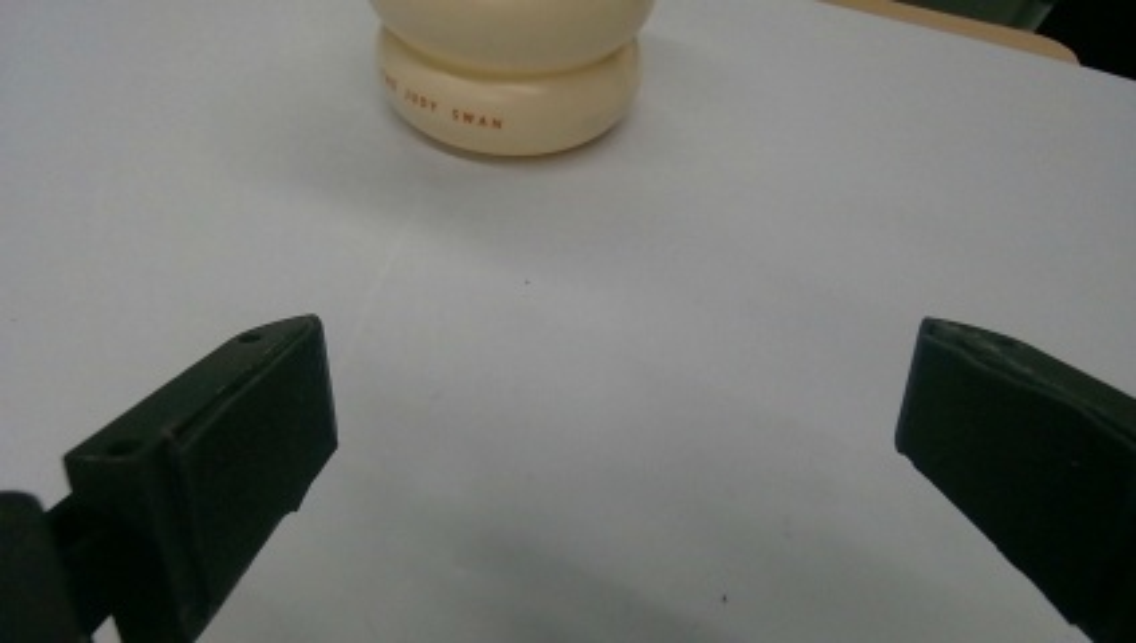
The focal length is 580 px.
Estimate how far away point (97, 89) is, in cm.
22.4
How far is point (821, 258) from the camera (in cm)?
19.7
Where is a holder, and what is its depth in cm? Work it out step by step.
Pixel: (510, 81)
Opposite edges: (384, 79), (636, 79)
Apparent span = 636 - 384 = 252 px
Actual span: about 8.9 cm
Distance from the camera = focal length * actual span / apparent span = 580 * 8.9 / 252 = 20.5 cm
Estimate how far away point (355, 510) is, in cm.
13.2
